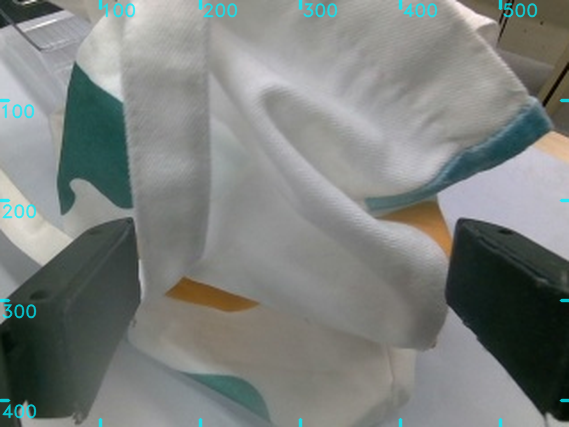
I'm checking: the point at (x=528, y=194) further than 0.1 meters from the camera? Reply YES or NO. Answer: YES.
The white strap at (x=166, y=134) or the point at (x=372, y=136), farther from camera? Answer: point at (x=372, y=136)
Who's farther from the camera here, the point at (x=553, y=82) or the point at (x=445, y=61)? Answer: point at (x=553, y=82)
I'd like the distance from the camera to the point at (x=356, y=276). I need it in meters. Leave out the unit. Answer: 0.118
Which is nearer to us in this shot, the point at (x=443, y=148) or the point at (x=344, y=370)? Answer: point at (x=443, y=148)
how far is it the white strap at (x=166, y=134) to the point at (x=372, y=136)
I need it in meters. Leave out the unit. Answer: 0.064
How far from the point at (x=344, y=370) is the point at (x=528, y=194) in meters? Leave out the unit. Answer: 0.230
